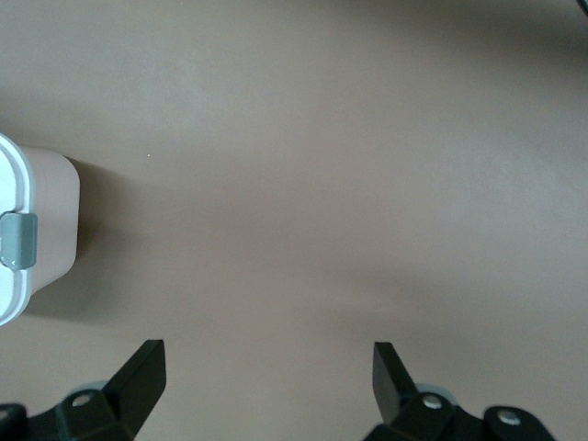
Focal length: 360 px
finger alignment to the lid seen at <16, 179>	Left by 29.6 centimetres, then up by 8.0 centimetres.
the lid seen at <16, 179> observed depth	39.0 centimetres.
